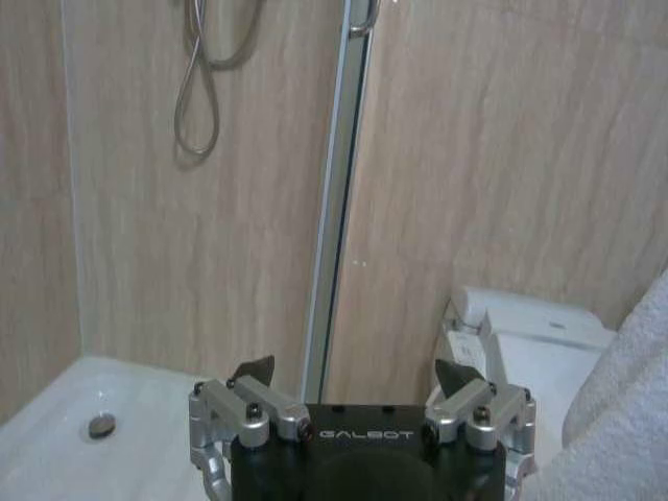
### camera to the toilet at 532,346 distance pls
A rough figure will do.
34 inches

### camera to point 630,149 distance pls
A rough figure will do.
42 inches

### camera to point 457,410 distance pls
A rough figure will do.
6 inches

